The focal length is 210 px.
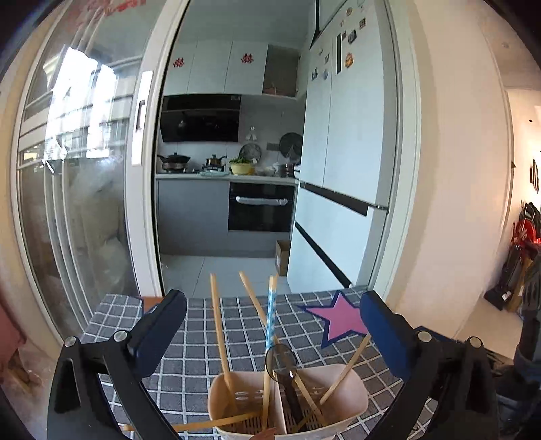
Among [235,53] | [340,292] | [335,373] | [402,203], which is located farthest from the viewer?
[235,53]

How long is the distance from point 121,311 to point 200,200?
59.30 inches

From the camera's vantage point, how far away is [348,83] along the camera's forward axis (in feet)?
2.171

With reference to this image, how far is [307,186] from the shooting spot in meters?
1.216

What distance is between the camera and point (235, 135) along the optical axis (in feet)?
6.818

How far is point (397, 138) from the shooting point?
0.514 m

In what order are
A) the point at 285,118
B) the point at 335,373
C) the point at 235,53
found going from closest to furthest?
the point at 335,373
the point at 235,53
the point at 285,118

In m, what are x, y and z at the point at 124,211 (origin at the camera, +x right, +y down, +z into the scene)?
(-0.375, -0.052, 0.429)

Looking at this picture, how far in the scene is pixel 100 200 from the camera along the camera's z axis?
41.3 cm

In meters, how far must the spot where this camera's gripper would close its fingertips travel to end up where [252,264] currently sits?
1.809

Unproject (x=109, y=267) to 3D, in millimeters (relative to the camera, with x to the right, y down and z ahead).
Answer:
(-535, 118, 520)

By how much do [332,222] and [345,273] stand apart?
0.242 m

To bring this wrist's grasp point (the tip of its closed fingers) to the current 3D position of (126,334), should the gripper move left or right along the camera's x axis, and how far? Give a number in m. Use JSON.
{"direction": "left", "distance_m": 0.057}

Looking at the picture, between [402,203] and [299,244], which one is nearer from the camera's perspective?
[402,203]

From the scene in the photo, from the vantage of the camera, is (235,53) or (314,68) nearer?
(314,68)

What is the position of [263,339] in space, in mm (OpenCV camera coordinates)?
(-19, 223, 391)

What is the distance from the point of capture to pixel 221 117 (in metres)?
1.916

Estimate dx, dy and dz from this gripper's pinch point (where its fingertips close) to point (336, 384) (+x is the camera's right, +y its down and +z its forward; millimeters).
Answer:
(73, 140, 54)

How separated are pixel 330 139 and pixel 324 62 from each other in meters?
0.528

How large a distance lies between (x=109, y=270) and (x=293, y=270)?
1153 millimetres

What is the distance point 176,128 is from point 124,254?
6.382 ft

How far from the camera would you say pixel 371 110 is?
1.794 ft

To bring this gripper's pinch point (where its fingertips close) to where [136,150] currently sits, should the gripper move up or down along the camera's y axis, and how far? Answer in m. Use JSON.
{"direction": "up", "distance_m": 0.210}

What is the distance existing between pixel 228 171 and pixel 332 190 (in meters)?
1.421

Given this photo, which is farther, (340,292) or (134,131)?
(340,292)

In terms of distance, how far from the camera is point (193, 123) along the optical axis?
190.8cm

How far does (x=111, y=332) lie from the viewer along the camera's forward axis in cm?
31.5
